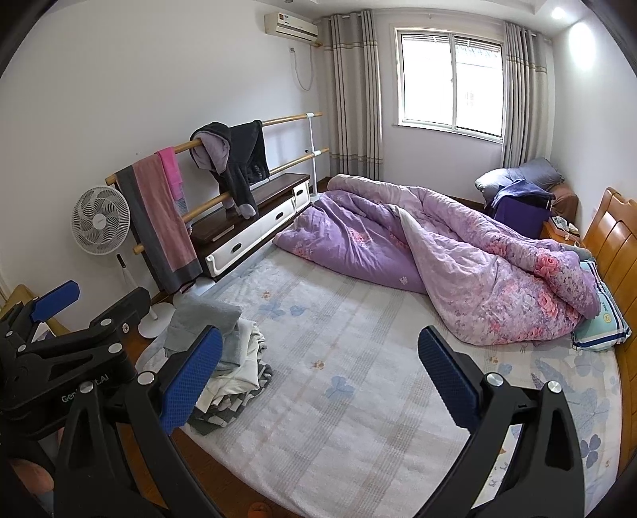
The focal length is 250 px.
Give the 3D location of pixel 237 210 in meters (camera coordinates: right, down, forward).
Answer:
(-0.587, -0.361, 1.711)

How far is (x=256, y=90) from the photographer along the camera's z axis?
1.812 metres

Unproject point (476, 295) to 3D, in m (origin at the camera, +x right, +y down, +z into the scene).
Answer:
(0.540, 0.120, 0.703)

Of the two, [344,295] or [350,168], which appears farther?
[350,168]

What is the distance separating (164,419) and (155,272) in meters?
1.467

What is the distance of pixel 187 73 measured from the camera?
1.210m

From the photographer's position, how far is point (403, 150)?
267.6 cm

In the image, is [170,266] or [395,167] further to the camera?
[395,167]

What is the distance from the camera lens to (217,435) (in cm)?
48.2

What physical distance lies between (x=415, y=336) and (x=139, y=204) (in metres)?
1.411

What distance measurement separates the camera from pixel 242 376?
1.752 ft

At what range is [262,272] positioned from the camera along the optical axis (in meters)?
1.016

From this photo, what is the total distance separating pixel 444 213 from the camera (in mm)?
1115

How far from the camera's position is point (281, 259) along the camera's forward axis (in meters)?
1.084

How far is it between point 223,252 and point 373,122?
7.365 feet

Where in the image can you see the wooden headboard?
[613, 246]

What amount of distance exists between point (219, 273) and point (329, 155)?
2.231 metres

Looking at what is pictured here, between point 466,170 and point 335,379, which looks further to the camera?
point 466,170
